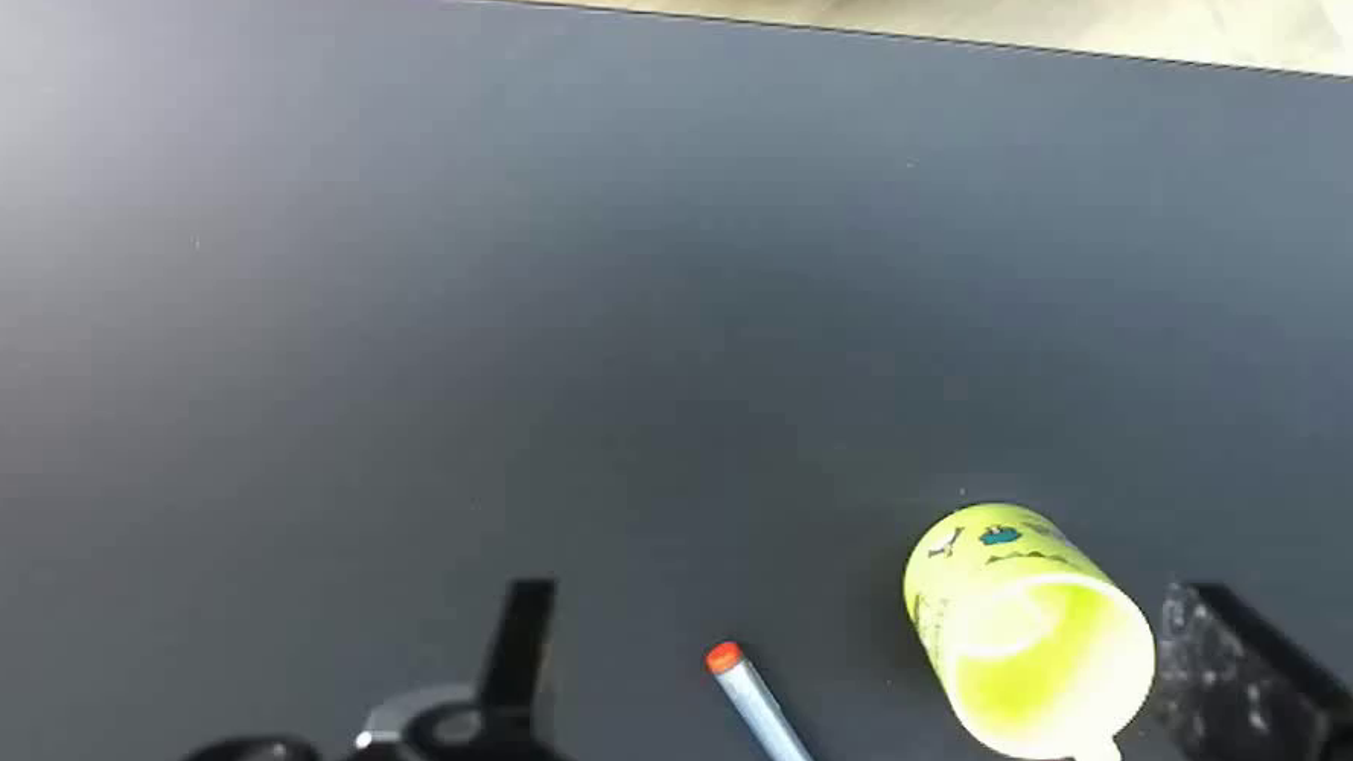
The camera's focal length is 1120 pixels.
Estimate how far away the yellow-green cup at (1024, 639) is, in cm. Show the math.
Physical span ≈ 12.2 cm
Edge pixels: (920, 540), (1119, 731)
Span in the image = √((1119 - 920)² + (731 - 540)²) = 276 px
Distance = focal length · physical span / span in the image = 1120 · 12.2 / 276 = 49.5 cm
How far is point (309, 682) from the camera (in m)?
0.579
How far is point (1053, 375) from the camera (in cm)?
52.7
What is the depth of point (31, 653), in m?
0.574
